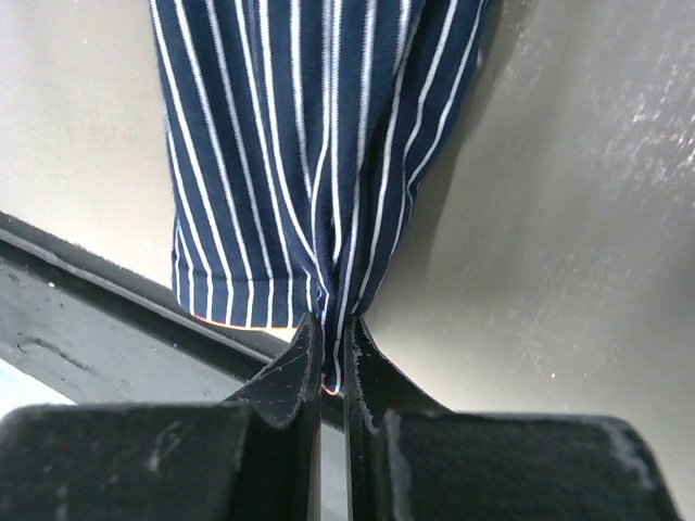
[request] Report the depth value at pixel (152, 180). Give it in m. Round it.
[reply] 0.17 m
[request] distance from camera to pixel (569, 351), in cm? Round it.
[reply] 13 cm
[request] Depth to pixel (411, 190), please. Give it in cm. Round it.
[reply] 12 cm
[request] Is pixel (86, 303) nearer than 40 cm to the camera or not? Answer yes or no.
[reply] yes
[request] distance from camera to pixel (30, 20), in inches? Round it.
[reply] 6 in
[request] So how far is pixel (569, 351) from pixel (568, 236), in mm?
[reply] 39 mm
